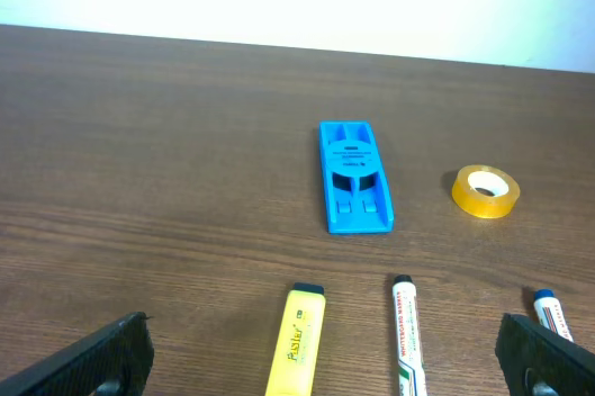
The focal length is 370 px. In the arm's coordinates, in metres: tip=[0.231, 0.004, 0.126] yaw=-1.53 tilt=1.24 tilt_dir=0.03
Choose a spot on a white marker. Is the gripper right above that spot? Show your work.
White marker: at (412, 375)
Where the gripper would land: below the image
Offset right in the image: about 0.057 m
Offset up in the image: about 0.040 m
Image right, in the arm's axes = (cos(yaw), sin(yaw)) = (cos(-1.53), sin(-1.53)) = (0.041, -0.999)
Image up, in the arm's axes = (-sin(yaw), cos(yaw)) = (0.999, 0.041)
Move = offset right * image right + offset up * image up = 0.057 * (0.041, -0.999) + 0.040 * (0.999, 0.041) = (0.042, -0.055) m
New position = tip + move = (0.231, 0.004) + (0.042, -0.055) = (0.273, -0.051) m
Distance to move = sqrt(0.042^2 + (-0.055)^2) = 0.069 m
Lined up (within 0.02 m)? 0.069 >= 0.02, so no
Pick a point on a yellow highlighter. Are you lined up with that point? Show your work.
Yellow highlighter: at (294, 350)
Where the gripper would land: below the image
Offset right in the image: about -0.013 m
Offset up in the image: about 0.052 m
Image right, in the arm's axes = (cos(yaw), sin(yaw)) = (cos(-1.53), sin(-1.53)) = (0.041, -0.999)
Image up, in the arm's axes = (-sin(yaw), cos(yaw)) = (0.999, 0.041)
Move = offset right * image right + offset up * image up = -0.013 * (0.041, -0.999) + 0.052 * (0.999, 0.041) = (0.051, 0.015) m
New position = tip + move = (0.231, 0.004) + (0.051, 0.015) = (0.282, 0.019) m
Distance to move = sqrt(0.051^2 + 0.015^2) = 0.053 m
Lined up (within 0.02 m)? 0.053 >= 0.02, so no
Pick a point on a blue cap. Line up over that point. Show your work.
Blue cap: at (544, 294)
Where the gripper would land: below the image
Offset right in the image: about 0.161 m
Offset up in the image: about 0.098 m
Image right, in the arm's axes = (cos(yaw), sin(yaw)) = (cos(-1.53), sin(-1.53)) = (0.041, -0.999)
Image up, in the arm's axes = (-sin(yaw), cos(yaw)) = (0.999, 0.041)
Move = offset right * image right + offset up * image up = 0.161 * (0.041, -0.999) + 0.098 * (0.999, 0.041) = (0.105, -0.157) m
New position = tip + move = (0.231, 0.004) + (0.105, -0.157) = (0.336, -0.153) m
Distance to move = sqrt(0.105^2 + (-0.157)^2) = 0.189 m
Lined up before moving (within 0.02 m)? 0.189 >= 0.02, so no
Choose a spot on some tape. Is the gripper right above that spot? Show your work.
Tape: at (486, 191)
Where the gripper would land: below the image
Offset right in the image: about 0.154 m
Offset up in the image: about 0.207 m
Image right, in the arm's axes = (cos(yaw), sin(yaw)) = (cos(-1.53), sin(-1.53)) = (0.041, -0.999)
Image up, in the arm's axes = (-sin(yaw), cos(yaw)) = (0.999, 0.041)
Move = offset right * image right + offset up * image up = 0.154 * (0.041, -0.999) + 0.207 * (0.999, 0.041) = (0.213, -0.145) m
New position = tip + move = (0.231, 0.004) + (0.213, -0.145) = (0.444, -0.141) m
Distance to move = sqrt(0.213^2 + (-0.145)^2) = 0.258 m
Lined up (within 0.02 m)? 0.258 >= 0.02, so no
